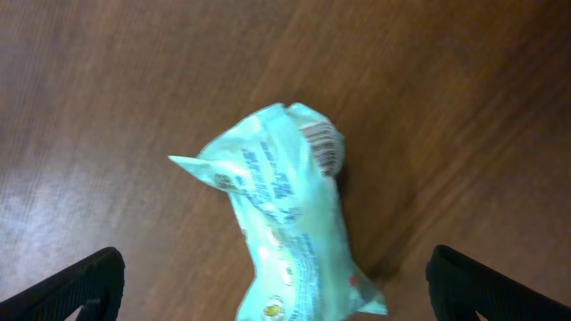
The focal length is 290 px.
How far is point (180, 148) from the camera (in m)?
0.149
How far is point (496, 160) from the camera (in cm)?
15.8
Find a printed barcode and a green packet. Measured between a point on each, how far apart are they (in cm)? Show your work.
Printed barcode: pixel (319, 132), depth ≈ 12.4 cm
Green packet: pixel (272, 161), depth ≈ 11.4 cm
Gap across the image ≈ 2.3 cm
Depth gap = 12.4 - 11.4 = 1.0 cm
Total distance = sqrt(gap across the image^2 + depth gap^2) = sqrt(2.3^2 + 1.0^2) = 2.5 cm
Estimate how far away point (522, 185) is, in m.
0.163
